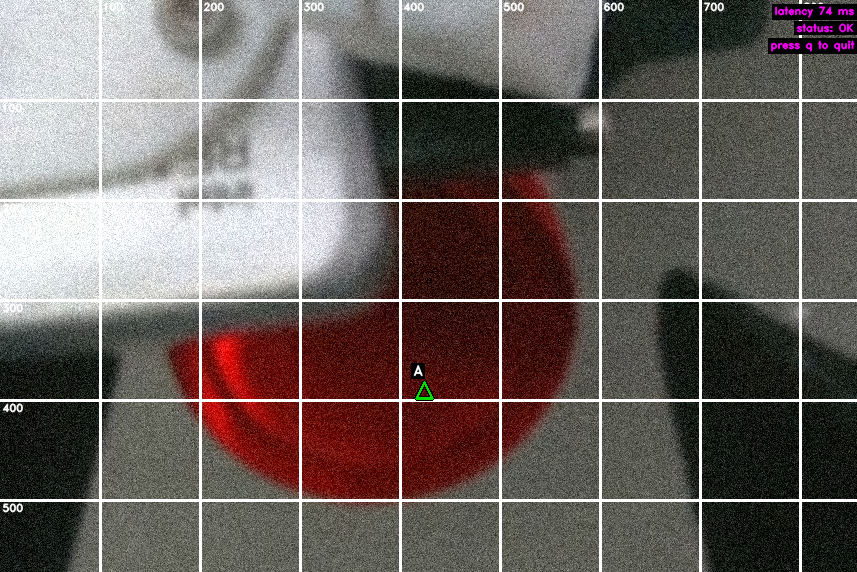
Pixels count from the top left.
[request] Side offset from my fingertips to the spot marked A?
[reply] right 0.6 cm
